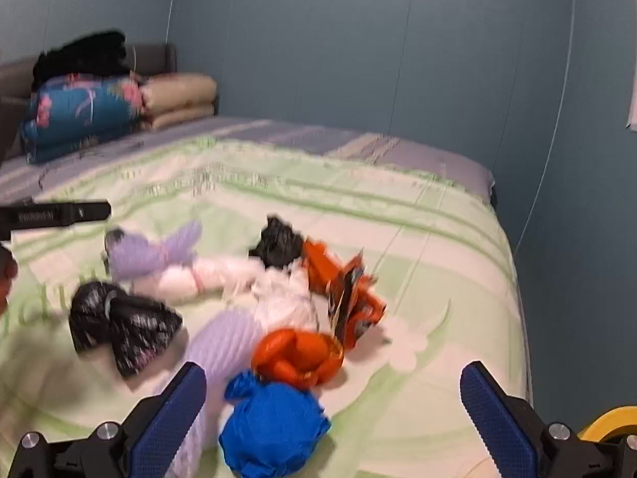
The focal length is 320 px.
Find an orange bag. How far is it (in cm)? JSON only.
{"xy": [300, 355], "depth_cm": 21.8}
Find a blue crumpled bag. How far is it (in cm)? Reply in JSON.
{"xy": [272, 433], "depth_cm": 15.8}
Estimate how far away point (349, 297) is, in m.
0.232
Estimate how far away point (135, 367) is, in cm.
20.3
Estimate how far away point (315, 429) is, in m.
0.169
